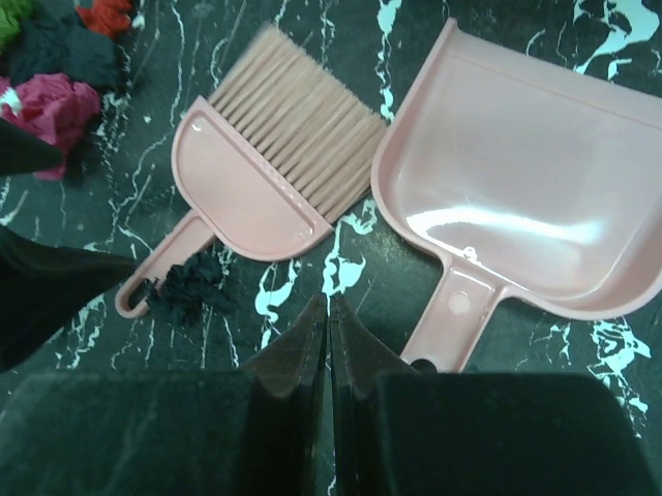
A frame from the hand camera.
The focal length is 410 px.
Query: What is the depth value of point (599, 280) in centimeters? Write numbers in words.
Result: twenty centimetres
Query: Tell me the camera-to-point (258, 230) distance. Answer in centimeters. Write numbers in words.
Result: twenty-four centimetres
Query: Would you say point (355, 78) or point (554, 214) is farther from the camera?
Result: point (355, 78)
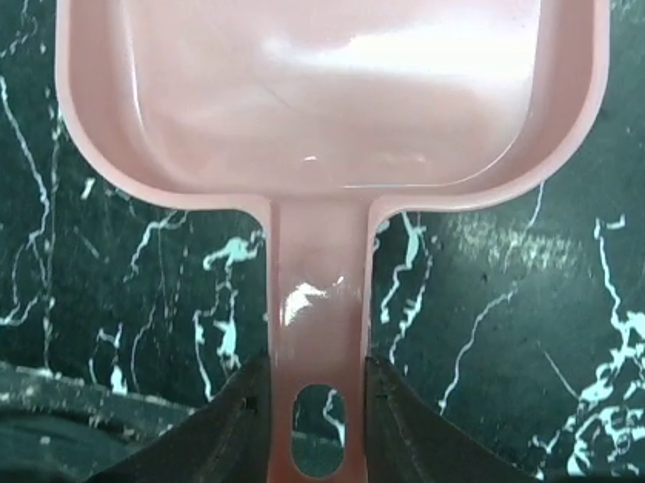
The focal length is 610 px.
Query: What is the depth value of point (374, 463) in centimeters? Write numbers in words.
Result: eleven centimetres
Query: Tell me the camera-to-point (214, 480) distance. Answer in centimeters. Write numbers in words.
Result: seven centimetres
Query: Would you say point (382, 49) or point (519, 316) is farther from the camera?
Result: point (519, 316)
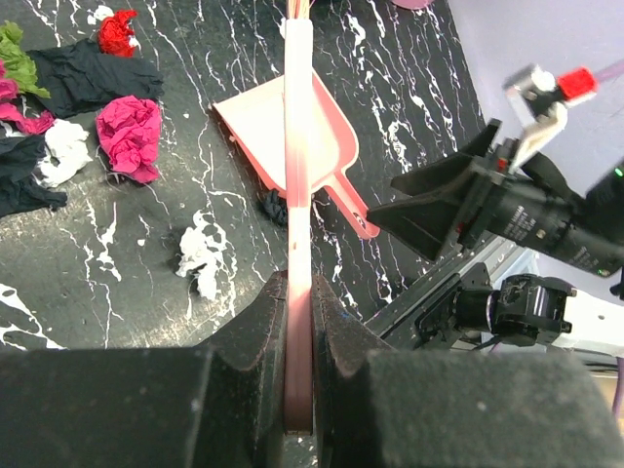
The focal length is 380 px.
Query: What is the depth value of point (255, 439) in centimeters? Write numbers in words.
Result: seven centimetres
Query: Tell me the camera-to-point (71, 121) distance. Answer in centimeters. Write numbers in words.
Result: thirty centimetres
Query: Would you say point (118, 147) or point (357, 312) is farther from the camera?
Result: point (357, 312)
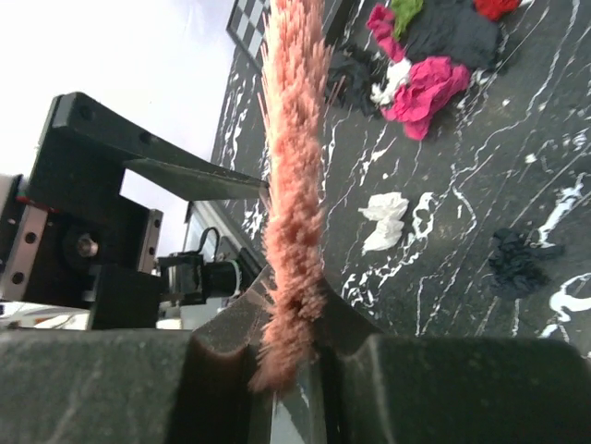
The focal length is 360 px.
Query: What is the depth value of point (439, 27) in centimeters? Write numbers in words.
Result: thirty-one centimetres
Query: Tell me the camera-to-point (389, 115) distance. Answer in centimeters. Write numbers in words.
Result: thirty-three centimetres
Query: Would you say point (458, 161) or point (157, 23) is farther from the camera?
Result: point (157, 23)
